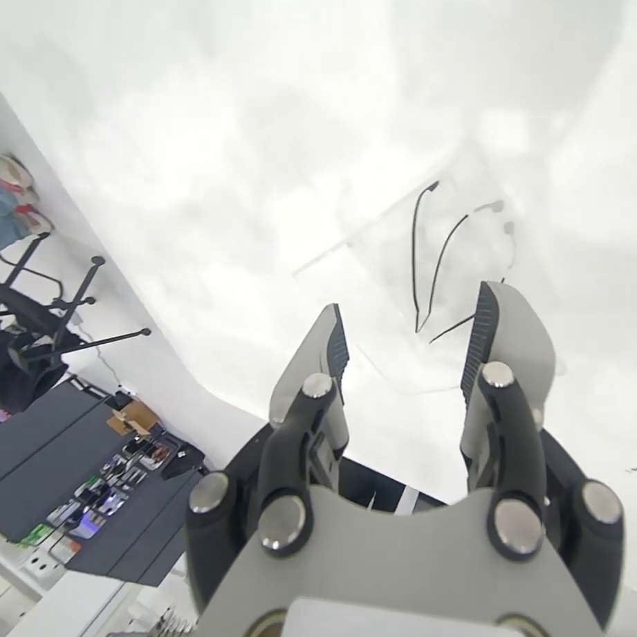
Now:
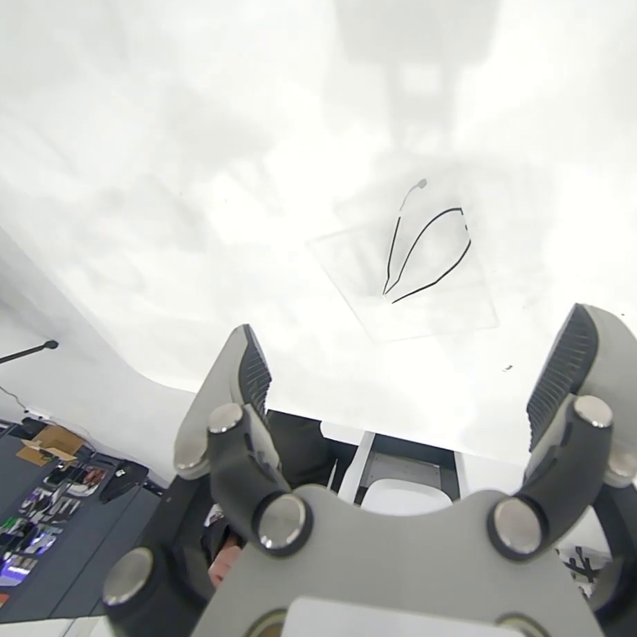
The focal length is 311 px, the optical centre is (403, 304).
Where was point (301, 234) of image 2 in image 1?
[382, 263]
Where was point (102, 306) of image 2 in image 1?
[172, 316]
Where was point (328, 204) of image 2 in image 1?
[422, 230]
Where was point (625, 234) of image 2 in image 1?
out of view
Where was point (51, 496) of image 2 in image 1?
[126, 463]
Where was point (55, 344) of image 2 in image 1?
[149, 331]
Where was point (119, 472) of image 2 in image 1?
[180, 453]
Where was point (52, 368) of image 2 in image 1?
[143, 353]
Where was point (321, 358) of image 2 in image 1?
[381, 404]
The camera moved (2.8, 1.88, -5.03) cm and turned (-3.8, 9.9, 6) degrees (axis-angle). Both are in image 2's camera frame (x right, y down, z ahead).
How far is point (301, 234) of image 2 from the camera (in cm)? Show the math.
Match in image 1: (382, 263)
Lens distortion: small
With the camera's turn undone = (382, 263) rotated by (3.8, -9.9, -6) degrees = (321, 246)
Parallax in x = 321 − 301 = 20 px
Pixels from centre = 321 − 403 = -82 px
Depth = (focal length × move right − pixels from centre × move ahead) / parallax = (311 × 2.8 − (-82) × (-5.03)) / 20 = (870.8 − 412.46) / 20 = 458.34 / 20 = 22.9 cm
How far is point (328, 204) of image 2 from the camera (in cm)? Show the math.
Match in image 1: (422, 230)
Lens distortion: small
With the camera's turn undone = (422, 230) rotated by (3.8, -9.9, -6) degrees = (359, 208)
Parallax in x = 359 − 328 = 31 px
Pixels from centre = 359 − 403 = -44 px
Depth = (focal length × move right − pixels from centre × move ahead) / parallax = (311 × 2.8 − (-44) × (-5.03)) / 31 = (870.8 − 221.32) / 31 = 649.48 / 31 = 21.0 cm
